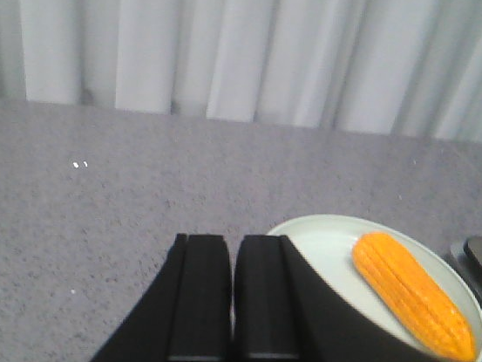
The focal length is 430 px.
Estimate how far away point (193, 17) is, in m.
0.646
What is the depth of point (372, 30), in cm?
65.2
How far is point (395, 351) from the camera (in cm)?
6.7
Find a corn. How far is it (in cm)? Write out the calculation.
Position in the image: (407, 290)
Edges: (396, 317), (435, 283)
Apparent span = √((435 - 396)² + (317 - 283)²) = 52 px
Actual span ≈ 4.5 cm
Distance from the camera = focal length · actual span / apparent span = 430 · 4.5 / 52 = 37.2 cm
